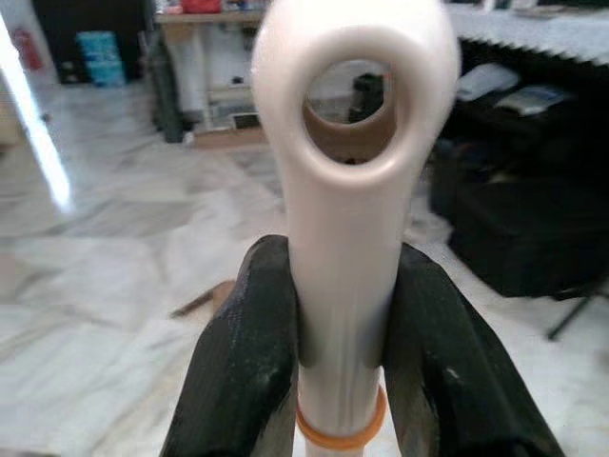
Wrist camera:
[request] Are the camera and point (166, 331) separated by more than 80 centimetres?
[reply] Yes.
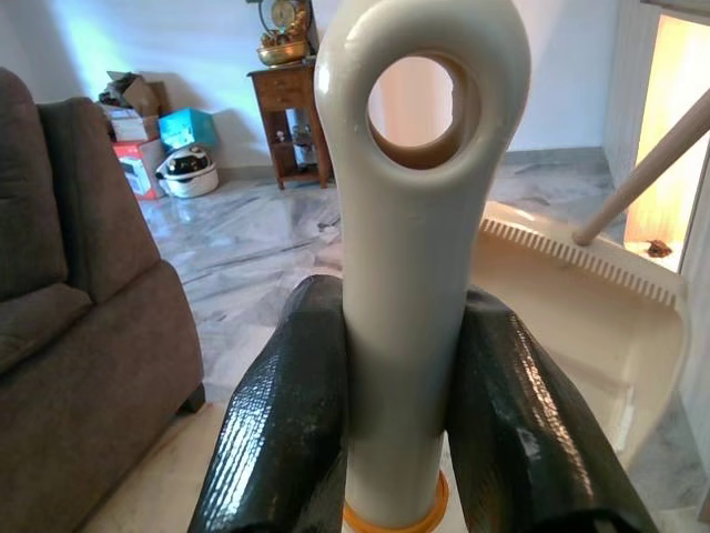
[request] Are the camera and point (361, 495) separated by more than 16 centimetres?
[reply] No.
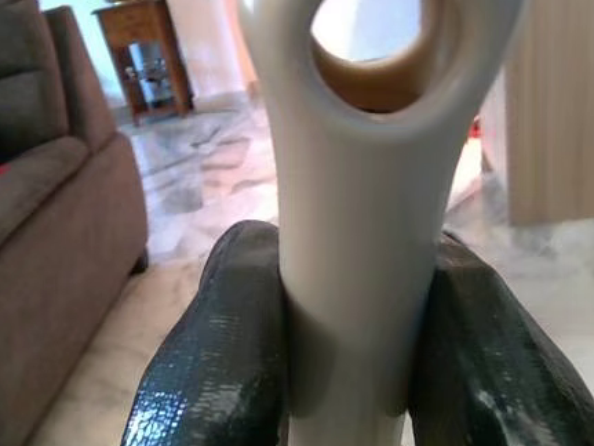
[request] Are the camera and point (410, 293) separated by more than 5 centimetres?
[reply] Yes.
